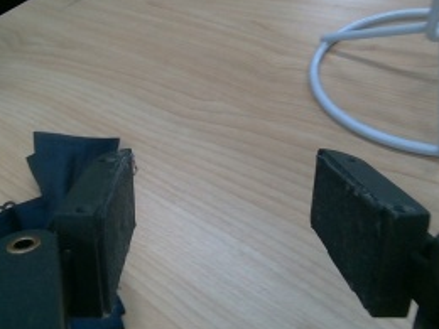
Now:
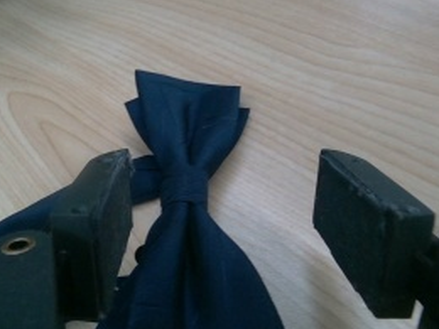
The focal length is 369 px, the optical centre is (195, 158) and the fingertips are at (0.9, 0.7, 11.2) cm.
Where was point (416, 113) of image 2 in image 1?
[244, 149]
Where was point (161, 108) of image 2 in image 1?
[50, 161]
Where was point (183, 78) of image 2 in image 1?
[72, 135]
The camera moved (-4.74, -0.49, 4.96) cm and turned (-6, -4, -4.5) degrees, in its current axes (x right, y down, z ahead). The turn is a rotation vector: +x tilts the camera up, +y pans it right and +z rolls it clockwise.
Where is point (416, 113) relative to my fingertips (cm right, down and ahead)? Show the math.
Match in image 1: (244, 149)
Lens distortion: small
Corrected for the turn = (244, 149) rotated by (6, 4, 4.5) degrees = (273, 115)
Shift in x = 273 - 416 = -143 px
Pixels from centre = 273 - 195 = 78 px
Depth = (focal length * move right - pixels from centre * move ahead) / shift = (369 * (-4.74) - 78 * 4.96) / (-143) = (-1749.06 - 386.88) / (-143) = -2135.94 / (-143) = 14.9 cm
Right of the camera = (x - centre x) * depth / focal length = (416 - 195) * 14.9 / 369 = 8.9 cm
Down from the camera = (y - centre y) * depth / focal length = (113 - 158) * 14.9 / 369 = -1.8 cm
Offset = (right, down, depth) - fingertips = (8.9, -1.8, 14.9) - (0.9, 0.7, 11.2) = (8.0, -2.5, 3.7) cm
Would closing now pinch that exact spot? no
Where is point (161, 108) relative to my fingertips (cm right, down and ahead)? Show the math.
Match in image 1: (50, 161)
Lens distortion: small
Corrected for the turn = (50, 161) rotated by (6, 4, 4.5) degrees = (80, 112)
Shift in x = 80 - 161 = -81 px
Pixels from centre = 80 - 195 = -115 px
Depth = (focal length * move right - pixels from centre * move ahead) / shift = (369 * (-4.74) - (-115) * 4.96) / (-81) = (-1749.06 - (-570.4)) / (-81) = -1178.66 / (-81) = 14.6 cm
Right of the camera = (x - centre x) * depth / focal length = (161 - 195) * 14.6 / 369 = -1.3 cm
Down from the camera = (y - centre y) * depth / focal length = (108 - 158) * 14.6 / 369 = -2.0 cm
Offset = (right, down, depth) - fingertips = (-1.3, -2.0, 14.6) - (0.9, 0.7, 11.2) = (-2.2, -2.7, 3.4) cm
Would closing now pinch that exact spot? no
